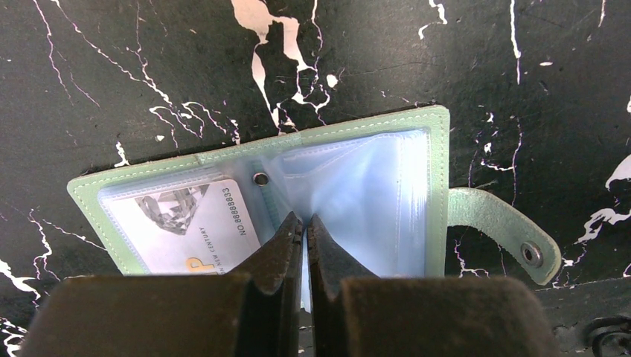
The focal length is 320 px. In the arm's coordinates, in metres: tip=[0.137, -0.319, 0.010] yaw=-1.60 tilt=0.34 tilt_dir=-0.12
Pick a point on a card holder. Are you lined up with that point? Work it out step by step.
Card holder: pixel (439, 186)
Where the gripper would land: (304, 215)
Error right in the image: about 0.060 m
Error up in the image: about 0.018 m
Image right, in the arm's axes = (cos(yaw), sin(yaw)) = (cos(-1.60), sin(-1.60)) = (-0.029, -1.000)
Image up, in the arm's axes = (-sin(yaw), cos(yaw)) = (1.000, -0.029)
Move = error right * image right + error up * image up = 0.060 * (-0.029, -1.000) + 0.018 * (1.000, -0.029) = (0.016, -0.061) m
Goal = tip + move = (0.137, -0.319) + (0.016, -0.061) = (0.153, -0.380) m
Length of the move = sqrt(0.016^2 + (-0.061)^2) = 0.063 m
Lined up (within 0.02 m)? 0.063 >= 0.02, so no
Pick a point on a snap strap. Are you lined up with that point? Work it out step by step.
Snap strap: pixel (506, 230)
Where the gripper would land: (304, 215)
Error right in the image: about 0.086 m
Error up in the image: about 0.005 m, after correcting for the viewing angle (in raw pixels, the point is below the landing spot)
Image right, in the arm's axes = (cos(yaw), sin(yaw)) = (cos(-1.60), sin(-1.60)) = (-0.029, -1.000)
Image up, in the arm's axes = (-sin(yaw), cos(yaw)) = (1.000, -0.029)
Move = error right * image right + error up * image up = 0.086 * (-0.029, -1.000) + 0.005 * (1.000, -0.029) = (0.003, -0.086) m
Goal = tip + move = (0.137, -0.319) + (0.003, -0.086) = (0.140, -0.405) m
Length of the move = sqrt(0.003^2 + (-0.086)^2) = 0.086 m
Lined up (within 0.02 m)? 0.086 >= 0.02, so no
